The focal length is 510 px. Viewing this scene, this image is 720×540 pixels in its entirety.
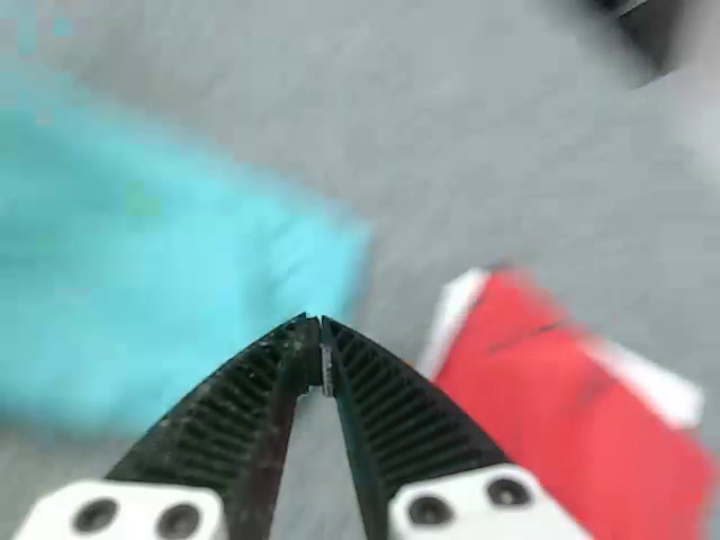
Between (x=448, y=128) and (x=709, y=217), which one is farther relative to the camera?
(x=709, y=217)

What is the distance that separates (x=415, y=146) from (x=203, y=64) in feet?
0.421

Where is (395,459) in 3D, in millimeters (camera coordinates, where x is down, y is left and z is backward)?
(34, -7, -88)

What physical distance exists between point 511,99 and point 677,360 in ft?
0.691

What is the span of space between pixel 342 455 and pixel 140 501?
7.39 inches

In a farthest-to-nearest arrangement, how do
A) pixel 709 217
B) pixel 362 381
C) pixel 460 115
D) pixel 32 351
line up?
pixel 709 217, pixel 460 115, pixel 32 351, pixel 362 381

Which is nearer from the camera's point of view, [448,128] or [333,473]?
[333,473]

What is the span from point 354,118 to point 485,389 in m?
0.166

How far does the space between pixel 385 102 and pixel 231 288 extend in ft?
0.483

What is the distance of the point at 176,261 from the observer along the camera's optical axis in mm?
242

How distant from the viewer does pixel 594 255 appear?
344 millimetres

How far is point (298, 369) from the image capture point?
0.119m

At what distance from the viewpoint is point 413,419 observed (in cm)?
9.7

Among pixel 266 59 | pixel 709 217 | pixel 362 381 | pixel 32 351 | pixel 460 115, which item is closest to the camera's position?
pixel 362 381

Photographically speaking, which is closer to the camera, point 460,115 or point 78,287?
point 78,287

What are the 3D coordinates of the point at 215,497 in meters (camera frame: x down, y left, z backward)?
(0.035, 0.021, -0.077)

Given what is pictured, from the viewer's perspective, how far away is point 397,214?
29.5 cm

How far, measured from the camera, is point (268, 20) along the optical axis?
0.949ft

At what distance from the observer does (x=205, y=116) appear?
0.264m

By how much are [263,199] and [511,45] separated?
0.724 feet

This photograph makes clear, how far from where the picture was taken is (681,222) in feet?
1.255

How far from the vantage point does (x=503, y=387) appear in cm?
24.9

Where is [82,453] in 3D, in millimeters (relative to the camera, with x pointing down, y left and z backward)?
(79, 112, -213)
